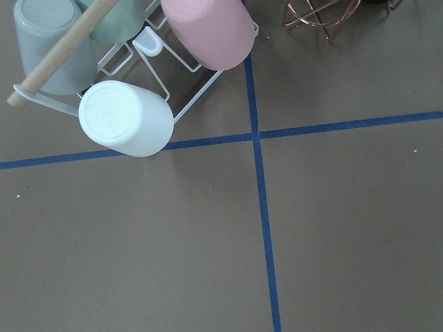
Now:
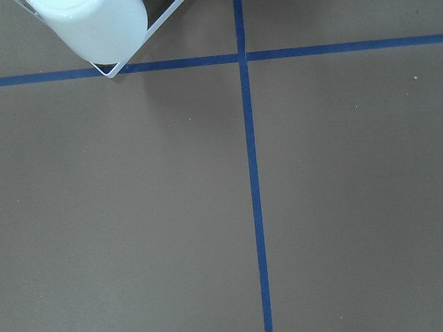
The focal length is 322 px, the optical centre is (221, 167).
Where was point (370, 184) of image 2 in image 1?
[375, 248]
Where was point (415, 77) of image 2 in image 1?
[415, 150]
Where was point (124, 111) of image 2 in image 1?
[156, 182]
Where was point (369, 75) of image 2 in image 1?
[371, 149]
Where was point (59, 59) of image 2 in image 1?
hidden
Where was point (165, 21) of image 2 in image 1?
[190, 107]
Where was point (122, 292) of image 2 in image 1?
out of view
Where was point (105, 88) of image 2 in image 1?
[140, 163]
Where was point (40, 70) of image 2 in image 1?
[88, 150]
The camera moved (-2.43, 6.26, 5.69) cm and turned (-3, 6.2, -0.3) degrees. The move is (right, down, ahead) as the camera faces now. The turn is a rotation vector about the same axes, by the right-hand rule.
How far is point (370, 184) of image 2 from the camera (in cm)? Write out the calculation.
In image 1: (375, 248)
Lens distortion: small
Without the rotation = (375, 248) rotated by (3, -6.2, 0.3) degrees = (332, 228)
Parallax in y = 228 − 184 = 44 px
Pixels from centre = 228 − 167 = 61 px
Depth = (focal length × move down − pixels from centre × move ahead) ÷ parallax = (322 × 6.26 − 61 × 5.69) ÷ 44 = (2015.72 − 347.09) ÷ 44 = 1668.63 ÷ 44 = 37.9 cm
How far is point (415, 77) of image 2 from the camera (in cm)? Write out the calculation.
In image 1: (415, 150)
Lens distortion: small
Without the rotation = (415, 150) rotated by (3, -6.2, 0.3) degrees = (371, 135)
Parallax in y = 135 − 77 = 58 px
Pixels from centre = 135 − 167 = -32 px
Depth = (focal length × move down − pixels from centre × move ahead) ÷ parallax = (322 × 6.26 − (-32) × 5.69) ÷ 58 = (2015.72 − (-182.08)) ÷ 58 = 2197.8 ÷ 58 = 37.9 cm
